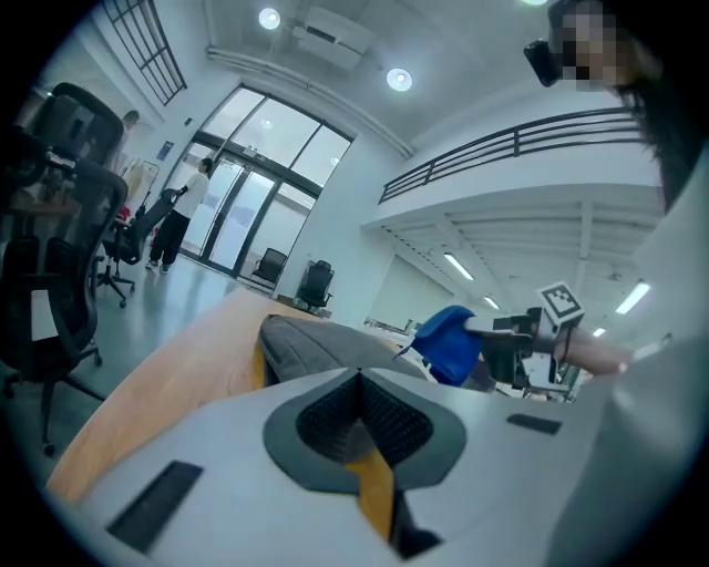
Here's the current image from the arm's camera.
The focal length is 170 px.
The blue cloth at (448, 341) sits 0.8 feet from the camera.
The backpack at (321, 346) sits 1.0 feet from the camera.
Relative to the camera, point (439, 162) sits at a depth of 8.4 feet.
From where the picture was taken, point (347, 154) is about 11.8 feet away.
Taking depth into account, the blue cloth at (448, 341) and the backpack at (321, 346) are 0.7 feet apart.
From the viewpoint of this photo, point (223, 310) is 1.5 feet away.
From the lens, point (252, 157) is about 9.6 feet away.
